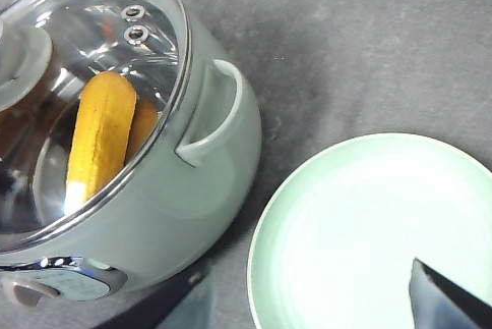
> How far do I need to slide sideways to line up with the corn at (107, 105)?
I'd say 17.3 cm to the left.
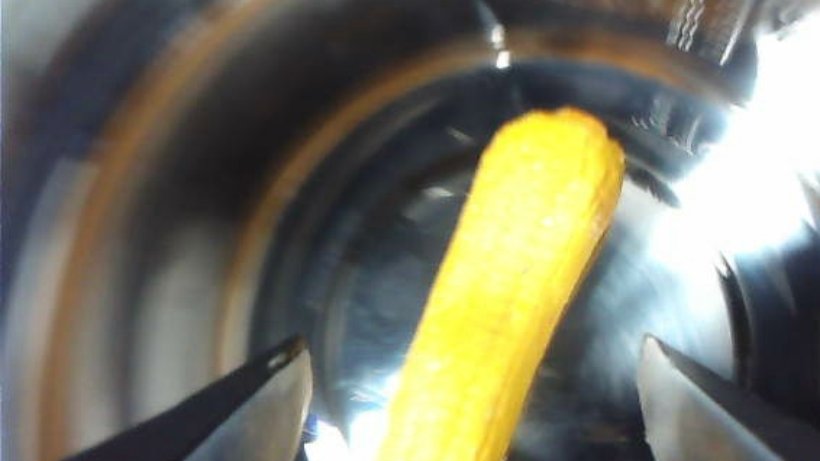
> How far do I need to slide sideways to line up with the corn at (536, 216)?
I'd say 1.6 cm to the right.
